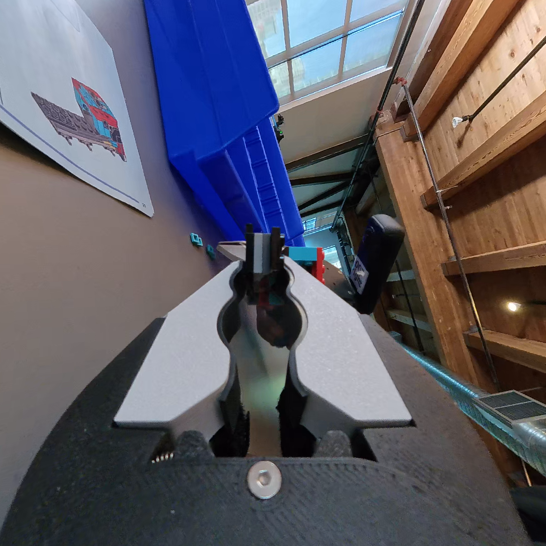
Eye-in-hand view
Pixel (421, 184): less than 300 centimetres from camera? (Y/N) N
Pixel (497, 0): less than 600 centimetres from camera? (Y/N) Y
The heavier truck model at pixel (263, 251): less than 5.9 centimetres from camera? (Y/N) N
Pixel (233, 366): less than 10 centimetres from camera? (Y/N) Y
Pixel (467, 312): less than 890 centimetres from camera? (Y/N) Y
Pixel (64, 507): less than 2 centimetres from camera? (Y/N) N
